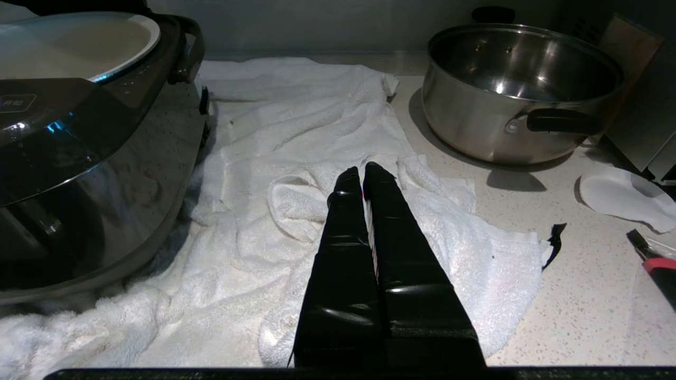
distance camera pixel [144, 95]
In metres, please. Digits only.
0.284

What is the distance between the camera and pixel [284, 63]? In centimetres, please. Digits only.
62.4

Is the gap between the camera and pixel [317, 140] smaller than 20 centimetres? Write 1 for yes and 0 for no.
0

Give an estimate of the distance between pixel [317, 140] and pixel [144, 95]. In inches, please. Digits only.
9.6

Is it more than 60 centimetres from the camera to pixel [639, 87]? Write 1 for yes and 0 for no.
0

